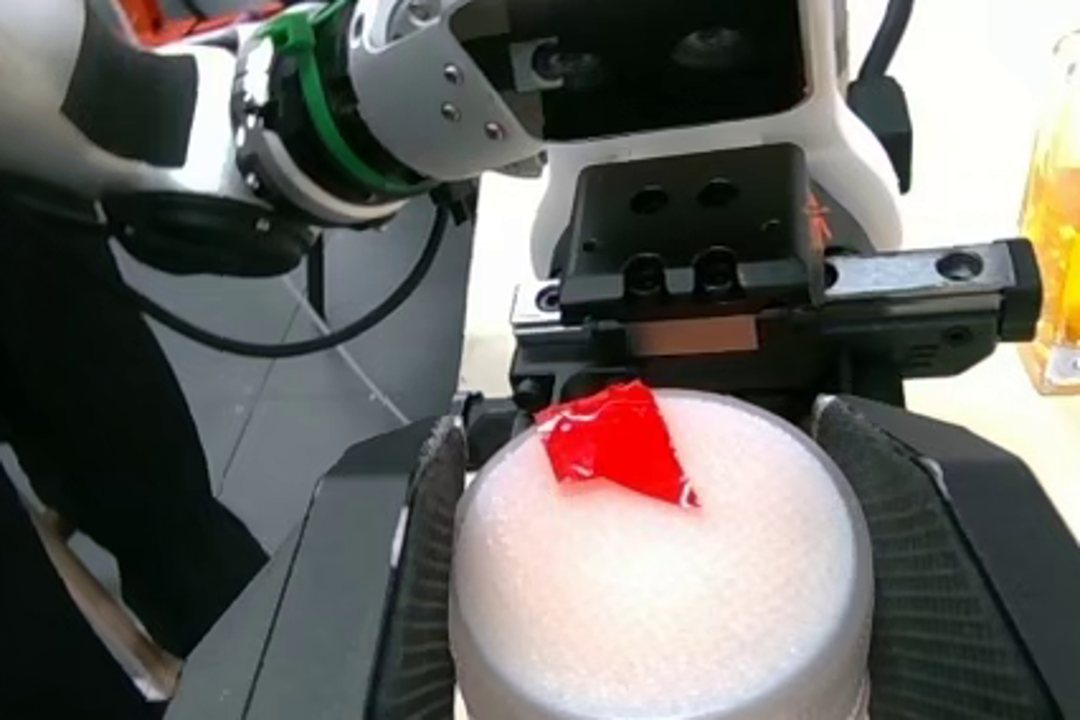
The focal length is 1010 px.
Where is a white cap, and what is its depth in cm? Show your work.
Location: (662, 660)
Endpoints: (452, 635), (865, 635)
Size in pixels = 865 - 452 = 413 px
True size ~ 3.4 cm
Depth = focal length * true size / size in pixels = 1010 * 3.4 / 413 = 8.3 cm
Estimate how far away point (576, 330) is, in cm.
13.9
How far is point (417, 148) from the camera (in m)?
0.261
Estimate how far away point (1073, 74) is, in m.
0.307
